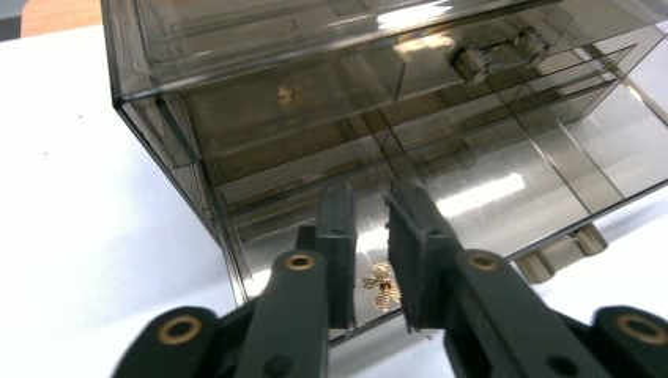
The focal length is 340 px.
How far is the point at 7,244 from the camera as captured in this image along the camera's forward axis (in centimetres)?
16.9

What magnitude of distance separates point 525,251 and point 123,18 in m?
0.143

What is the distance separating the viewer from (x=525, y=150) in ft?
0.679

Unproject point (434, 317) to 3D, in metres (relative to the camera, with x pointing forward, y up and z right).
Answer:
(0.076, -0.029, 0.022)

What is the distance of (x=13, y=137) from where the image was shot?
20.0 centimetres

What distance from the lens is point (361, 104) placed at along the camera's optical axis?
0.388 feet

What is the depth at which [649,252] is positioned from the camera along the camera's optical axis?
0.587 feet

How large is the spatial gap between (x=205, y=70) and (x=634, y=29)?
0.185m

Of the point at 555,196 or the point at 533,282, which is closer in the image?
the point at 533,282

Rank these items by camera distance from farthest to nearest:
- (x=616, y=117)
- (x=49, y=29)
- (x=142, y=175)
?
(x=49, y=29), (x=616, y=117), (x=142, y=175)

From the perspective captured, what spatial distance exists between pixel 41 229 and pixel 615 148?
0.330 metres

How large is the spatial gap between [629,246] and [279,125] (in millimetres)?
195

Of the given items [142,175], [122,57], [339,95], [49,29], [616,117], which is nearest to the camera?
[122,57]

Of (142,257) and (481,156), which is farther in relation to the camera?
(481,156)

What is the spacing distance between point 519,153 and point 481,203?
46 millimetres

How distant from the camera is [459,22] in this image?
104 millimetres

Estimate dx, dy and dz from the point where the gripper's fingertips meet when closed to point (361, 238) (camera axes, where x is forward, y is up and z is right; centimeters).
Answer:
(6.2, -1.8, 0.4)

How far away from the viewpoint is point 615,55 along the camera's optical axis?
0.179 meters

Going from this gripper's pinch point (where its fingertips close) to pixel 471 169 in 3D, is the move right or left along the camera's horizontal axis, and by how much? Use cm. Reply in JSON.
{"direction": "right", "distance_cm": 7.0}

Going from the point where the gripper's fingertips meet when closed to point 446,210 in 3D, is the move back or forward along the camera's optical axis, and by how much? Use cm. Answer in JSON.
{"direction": "forward", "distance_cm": 7.2}

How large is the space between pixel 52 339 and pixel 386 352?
0.147 meters

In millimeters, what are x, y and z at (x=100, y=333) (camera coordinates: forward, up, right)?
(151, -64, -104)

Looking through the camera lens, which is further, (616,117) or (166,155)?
(616,117)

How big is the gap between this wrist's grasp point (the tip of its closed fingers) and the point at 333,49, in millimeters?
51

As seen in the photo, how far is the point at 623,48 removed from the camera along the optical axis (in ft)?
0.574

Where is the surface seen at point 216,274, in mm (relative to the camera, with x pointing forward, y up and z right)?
(165, -41, -57)

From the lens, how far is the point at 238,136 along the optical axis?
0.108m
